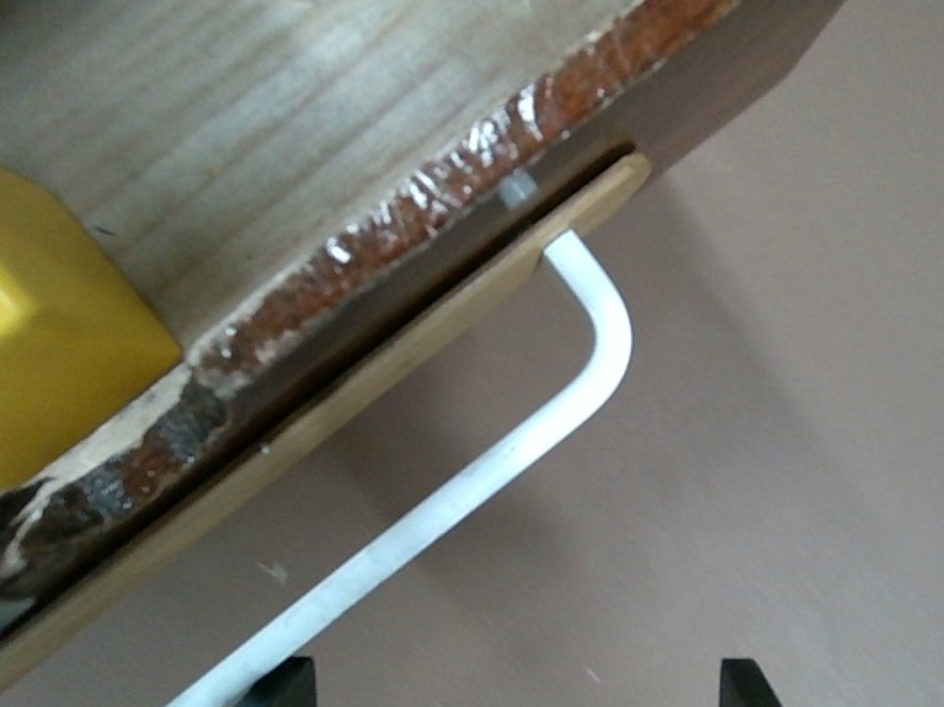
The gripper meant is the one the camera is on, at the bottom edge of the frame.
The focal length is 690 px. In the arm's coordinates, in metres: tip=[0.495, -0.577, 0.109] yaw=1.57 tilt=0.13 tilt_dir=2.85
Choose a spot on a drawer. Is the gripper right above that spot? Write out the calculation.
Drawer: at (255, 144)
Spot straight below the gripper: (524, 597)
Offset right in the picture ~ -0.076 m
Offset up in the picture ~ 0.151 m
Picture right, in the arm's axes = (cos(yaw), sin(yaw)) = (cos(1.57), sin(1.57)) = (0.001, 1.000)
Picture up, in the arm's axes = (-sin(yaw), cos(yaw)) = (-1.000, 0.001)
Move = offset right * picture right + offset up * picture up = -0.076 * (0.001, 1.000) + 0.151 * (-1.000, 0.001) = (-0.151, -0.076) m
Goal = tip + move = (0.495, -0.577) + (-0.151, -0.076) = (0.344, -0.653) m
Length of the move = sqrt((-0.151)**2 + (-0.076)**2) = 0.169 m
Lined up (within 0.02 m)? 0.169 >= 0.02, so no
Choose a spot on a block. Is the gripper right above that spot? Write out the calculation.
Block: at (47, 340)
Spot straight below the gripper: (524, 597)
Offset right in the picture ~ -0.091 m
Offset up in the picture ~ 0.082 m
Picture right, in the arm's axes = (cos(yaw), sin(yaw)) = (cos(1.57), sin(1.57)) = (0.001, 1.000)
Picture up, in the arm's axes = (-sin(yaw), cos(yaw)) = (-1.000, 0.001)
Move = offset right * picture right + offset up * picture up = -0.091 * (0.001, 1.000) + 0.082 * (-1.000, 0.001) = (-0.082, -0.091) m
Goal = tip + move = (0.495, -0.577) + (-0.082, -0.091) = (0.413, -0.668) m
Length of the move = sqrt((-0.082)**2 + (-0.091)**2) = 0.122 m
Lined up (within 0.02 m)? 0.122 >= 0.02, so no
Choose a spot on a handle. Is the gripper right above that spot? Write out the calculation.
Handle: at (431, 508)
Spot straight below the gripper: (524, 597)
Offset right in the picture ~ -0.014 m
Offset up in the picture ~ 0.047 m
Picture right, in the arm's axes = (cos(yaw), sin(yaw)) = (cos(1.57), sin(1.57)) = (0.001, 1.000)
Picture up, in the arm's axes = (-sin(yaw), cos(yaw)) = (-1.000, 0.001)
Move = offset right * picture right + offset up * picture up = -0.014 * (0.001, 1.000) + 0.047 * (-1.000, 0.001) = (-0.047, -0.014) m
Goal = tip + move = (0.495, -0.577) + (-0.047, -0.014) = (0.448, -0.591) m
Length of the move = sqrt((-0.047)**2 + (-0.014)**2) = 0.049 m
Lined up (within 0.02 m)? 0.049 >= 0.02, so no
